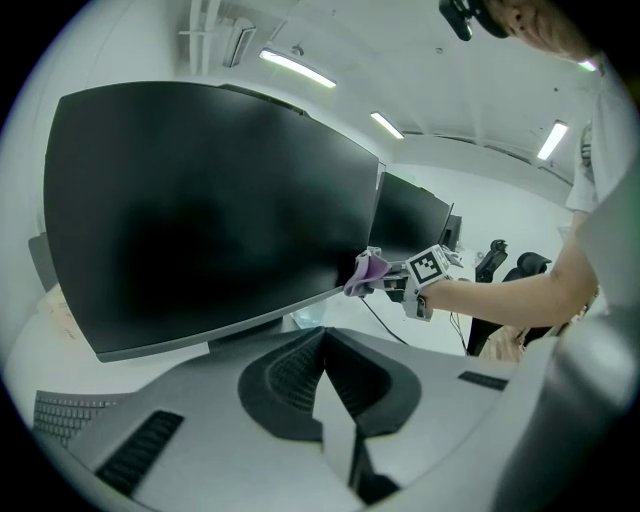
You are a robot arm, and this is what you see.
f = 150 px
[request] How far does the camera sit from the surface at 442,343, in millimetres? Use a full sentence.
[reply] The distance between the lens and the surface at 442,343 is 365 mm.
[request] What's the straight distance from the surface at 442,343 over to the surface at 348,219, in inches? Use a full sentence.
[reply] The 3D distance between the surface at 442,343 and the surface at 348,219 comes to 19 in.
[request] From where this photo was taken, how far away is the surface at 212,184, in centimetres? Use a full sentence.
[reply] The estimated depth of the surface at 212,184 from the camera is 13 cm.
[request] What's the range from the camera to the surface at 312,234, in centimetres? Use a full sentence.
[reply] From the viewpoint of this photo, the surface at 312,234 is 25 cm away.
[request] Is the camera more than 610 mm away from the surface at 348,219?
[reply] No.
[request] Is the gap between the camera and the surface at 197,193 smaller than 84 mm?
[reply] No.
